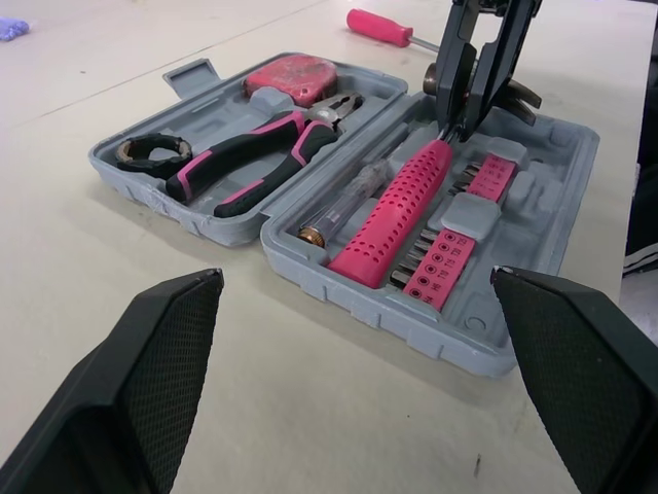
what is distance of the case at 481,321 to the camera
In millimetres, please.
160 mm
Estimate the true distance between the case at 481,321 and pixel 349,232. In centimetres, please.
7.4 cm
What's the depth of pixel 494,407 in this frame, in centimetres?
14.1 cm
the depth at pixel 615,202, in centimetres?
22.2 cm
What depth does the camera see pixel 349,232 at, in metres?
0.199 m
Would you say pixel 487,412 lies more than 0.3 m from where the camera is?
no
